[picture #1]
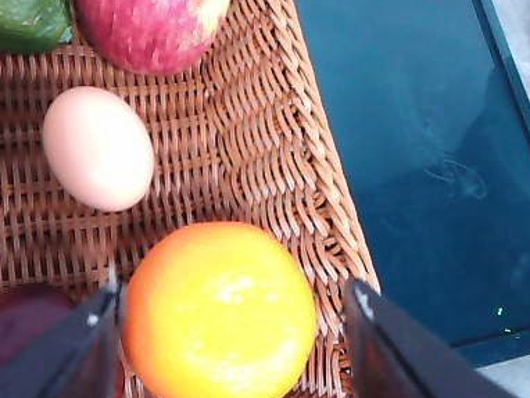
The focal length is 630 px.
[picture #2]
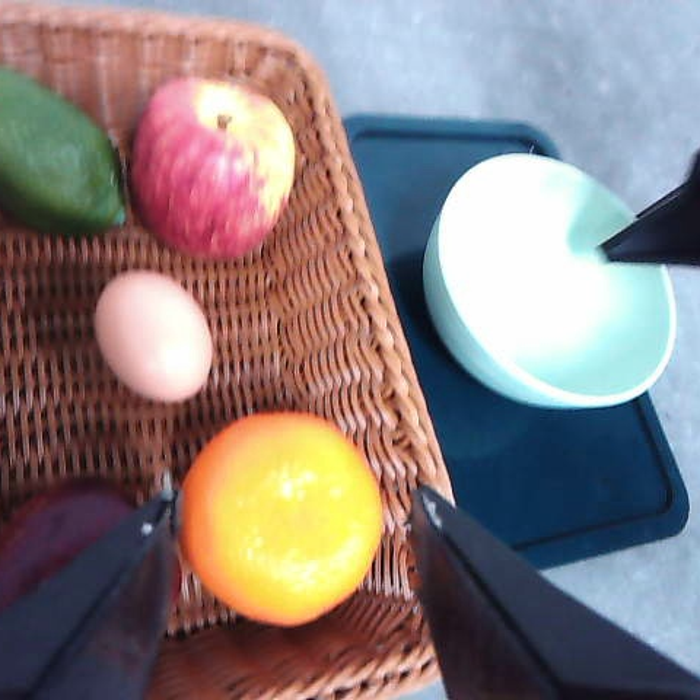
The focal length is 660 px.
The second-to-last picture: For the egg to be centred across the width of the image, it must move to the right.
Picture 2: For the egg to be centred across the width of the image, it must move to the right.
